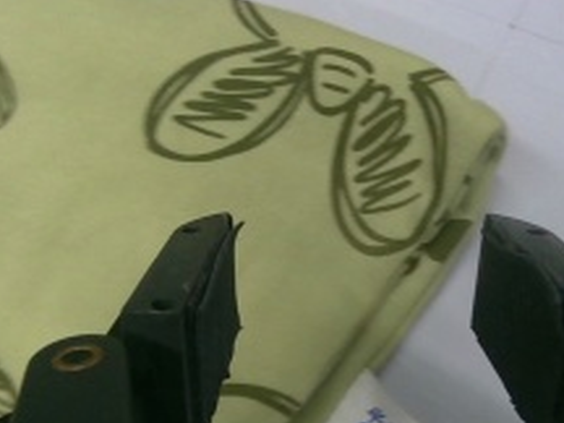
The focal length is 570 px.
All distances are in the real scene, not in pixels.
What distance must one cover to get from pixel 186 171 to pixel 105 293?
3.6 cm

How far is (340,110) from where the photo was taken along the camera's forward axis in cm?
14.6

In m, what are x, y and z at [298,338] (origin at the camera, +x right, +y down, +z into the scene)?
(0.004, 0.031, 0.135)

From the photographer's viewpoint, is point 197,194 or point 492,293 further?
point 197,194

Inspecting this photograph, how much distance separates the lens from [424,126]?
142 mm

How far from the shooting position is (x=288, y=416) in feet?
0.422

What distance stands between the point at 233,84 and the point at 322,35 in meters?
0.028

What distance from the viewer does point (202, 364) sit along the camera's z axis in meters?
0.075

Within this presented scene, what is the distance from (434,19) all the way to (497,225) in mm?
104

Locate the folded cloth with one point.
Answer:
(22,191)

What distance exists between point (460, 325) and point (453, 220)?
2.6cm

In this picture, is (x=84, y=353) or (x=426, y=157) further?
(x=426, y=157)

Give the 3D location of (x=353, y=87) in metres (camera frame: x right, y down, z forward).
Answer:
(0.019, -0.032, 0.148)

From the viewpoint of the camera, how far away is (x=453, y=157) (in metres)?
0.140

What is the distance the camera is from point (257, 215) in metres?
0.142

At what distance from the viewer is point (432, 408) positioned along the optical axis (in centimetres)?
13.1

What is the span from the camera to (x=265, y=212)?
142mm

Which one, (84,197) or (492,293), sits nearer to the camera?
(492,293)
